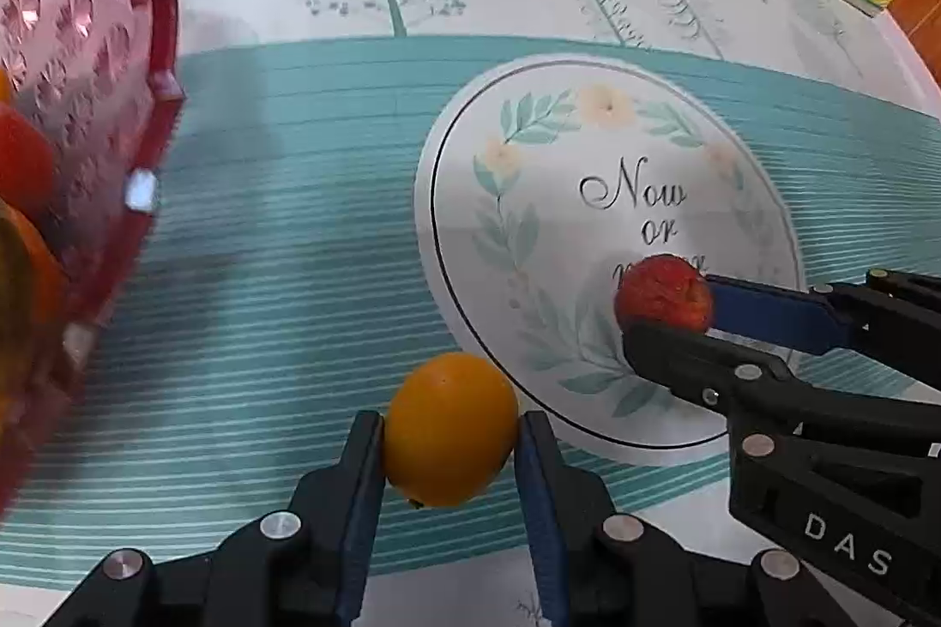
The red fruit at 666,292, as compared with the small orange fruit at 452,416, is found further to the right in the image.
The side of the image the pink bowl at 81,25 must move toward to reach the small orange fruit at 452,416 is the right.
In terms of distance from the viewer, the pink bowl at 81,25 is, compared with the small orange fruit at 452,416, farther.
Along the image's vertical axis, the small orange fruit at 452,416 is displaced from the red fruit at 666,292 in this direction: down.
Along the image's vertical axis, the pink bowl at 81,25 is displaced from the red fruit at 666,292 in this direction: up.
